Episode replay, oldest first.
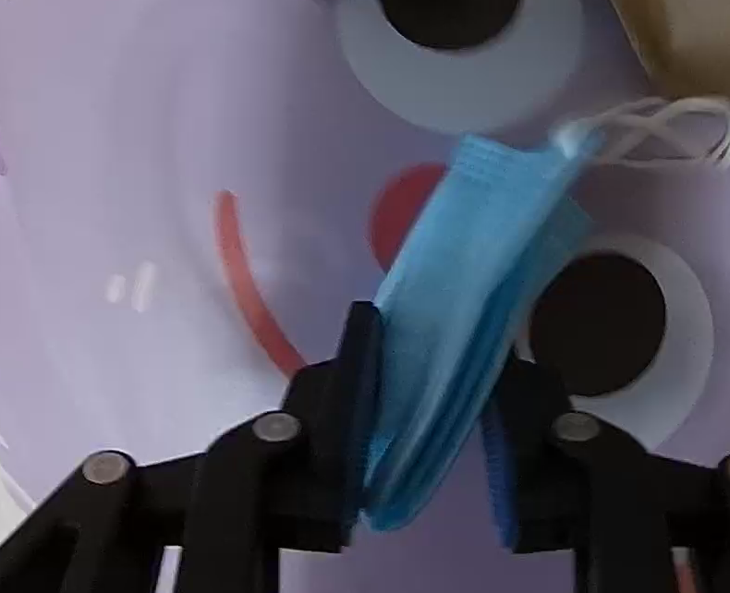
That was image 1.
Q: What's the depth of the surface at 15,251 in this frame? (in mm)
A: 143 mm
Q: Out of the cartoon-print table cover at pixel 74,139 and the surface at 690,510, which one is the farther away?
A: The cartoon-print table cover at pixel 74,139
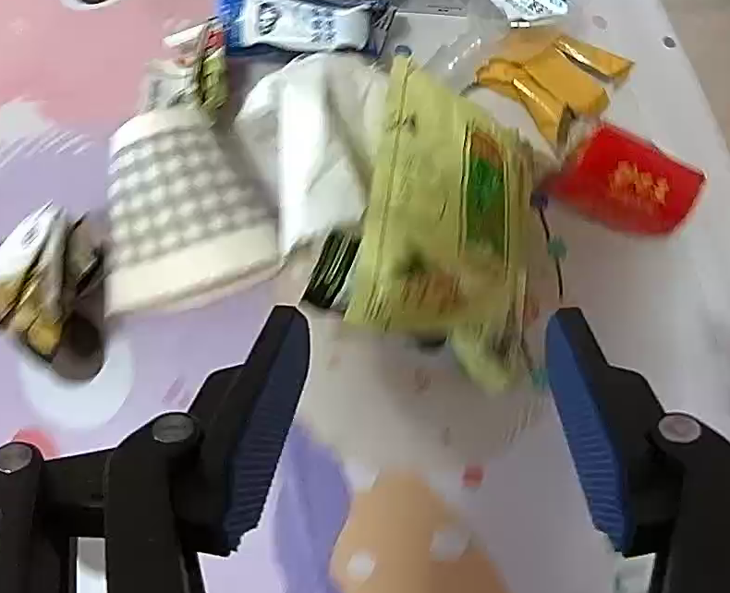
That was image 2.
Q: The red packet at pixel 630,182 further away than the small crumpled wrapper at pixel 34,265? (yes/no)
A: Yes
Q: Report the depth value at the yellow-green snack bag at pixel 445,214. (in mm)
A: 238 mm
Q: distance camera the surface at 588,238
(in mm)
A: 302 mm
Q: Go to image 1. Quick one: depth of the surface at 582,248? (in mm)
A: 136 mm
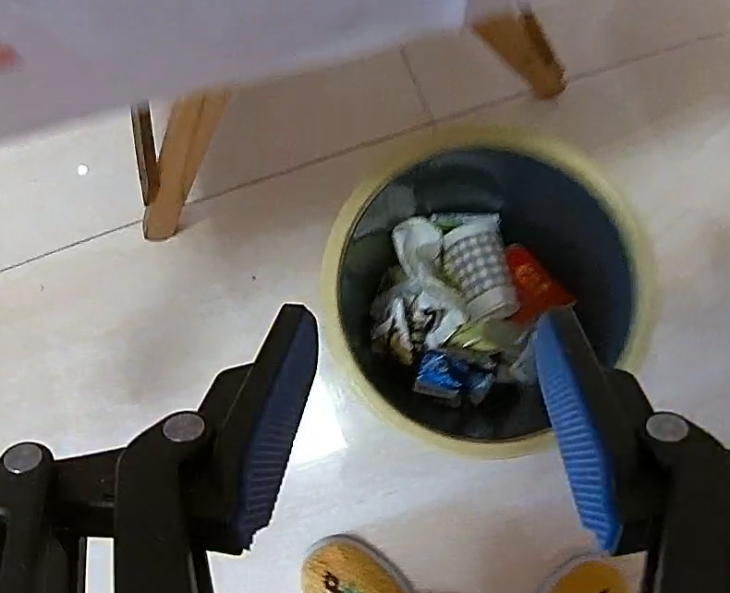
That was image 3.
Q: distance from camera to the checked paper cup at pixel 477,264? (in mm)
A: 500 mm
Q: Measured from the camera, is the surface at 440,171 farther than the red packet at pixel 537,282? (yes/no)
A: No
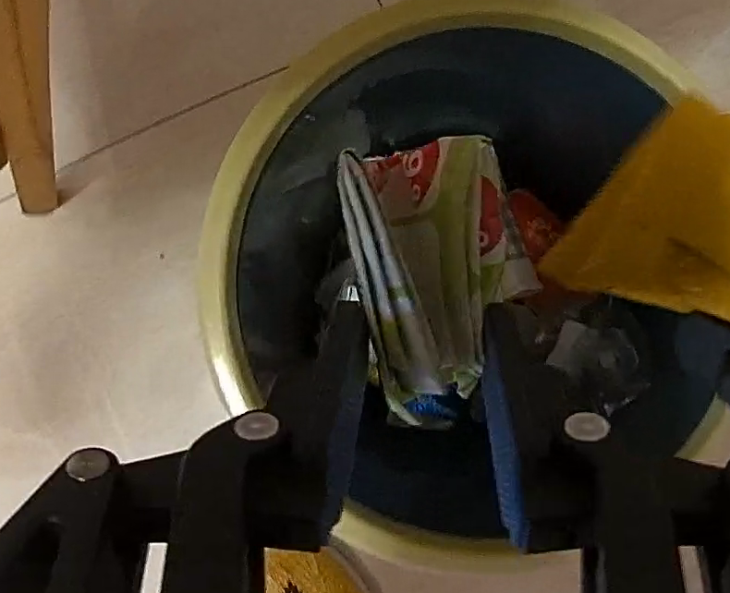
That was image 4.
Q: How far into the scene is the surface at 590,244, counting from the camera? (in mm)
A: 147 mm
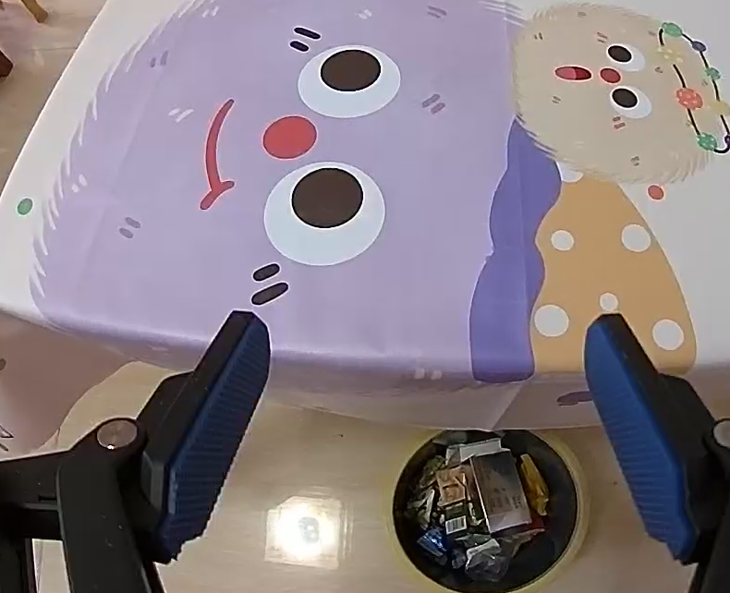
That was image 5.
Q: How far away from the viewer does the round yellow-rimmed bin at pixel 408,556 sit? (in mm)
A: 615 mm
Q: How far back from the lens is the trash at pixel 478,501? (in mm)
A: 701 mm
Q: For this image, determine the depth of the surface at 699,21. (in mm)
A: 357 mm
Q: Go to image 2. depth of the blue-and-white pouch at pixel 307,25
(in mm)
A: 275 mm
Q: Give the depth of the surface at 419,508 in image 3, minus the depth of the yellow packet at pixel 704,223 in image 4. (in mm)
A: 478 mm
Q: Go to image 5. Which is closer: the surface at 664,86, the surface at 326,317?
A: The surface at 326,317
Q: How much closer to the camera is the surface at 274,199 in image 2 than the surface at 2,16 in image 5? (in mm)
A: 1170 mm
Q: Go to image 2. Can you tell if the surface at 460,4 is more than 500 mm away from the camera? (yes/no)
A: No
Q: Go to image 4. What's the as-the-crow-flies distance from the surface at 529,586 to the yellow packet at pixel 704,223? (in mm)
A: 448 mm
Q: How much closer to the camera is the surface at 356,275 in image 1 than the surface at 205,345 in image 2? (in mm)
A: 136 mm
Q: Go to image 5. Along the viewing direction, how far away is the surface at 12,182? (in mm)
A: 341 mm
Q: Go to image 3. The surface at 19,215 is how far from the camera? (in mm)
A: 681 mm
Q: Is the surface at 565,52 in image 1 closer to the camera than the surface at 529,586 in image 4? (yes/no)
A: Yes
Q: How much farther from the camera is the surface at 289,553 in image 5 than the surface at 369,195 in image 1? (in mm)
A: 696 mm
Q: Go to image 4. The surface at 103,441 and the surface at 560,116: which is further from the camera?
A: The surface at 103,441
